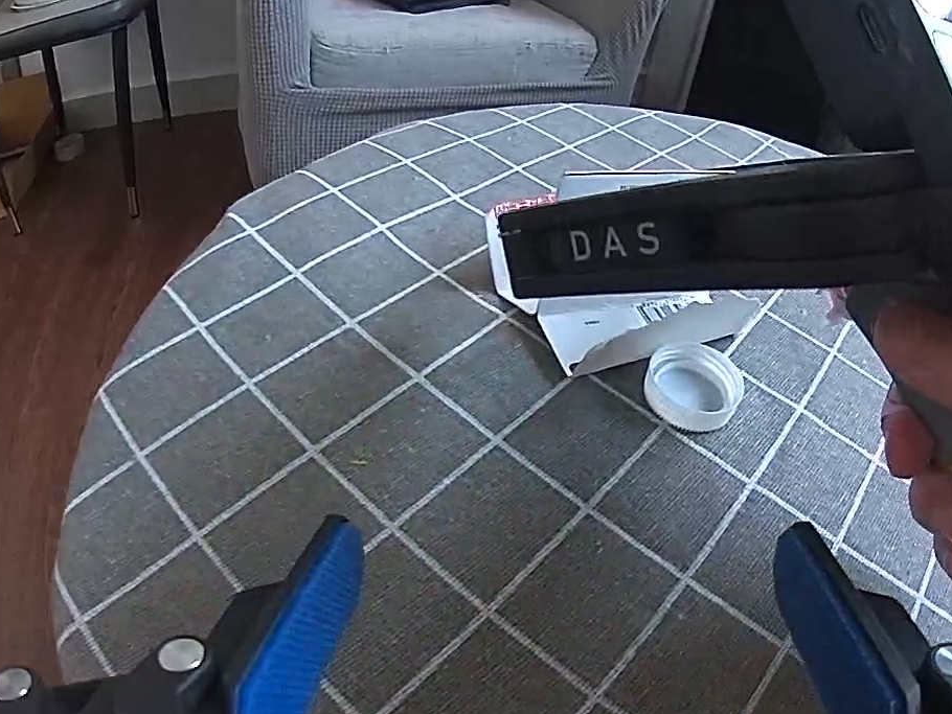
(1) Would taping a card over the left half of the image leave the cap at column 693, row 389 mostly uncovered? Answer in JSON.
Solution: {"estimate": "yes"}
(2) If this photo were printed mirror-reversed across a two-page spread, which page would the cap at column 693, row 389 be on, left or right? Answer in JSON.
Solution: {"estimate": "left"}
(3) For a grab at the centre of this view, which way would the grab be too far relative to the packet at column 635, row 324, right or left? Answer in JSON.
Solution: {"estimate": "left"}
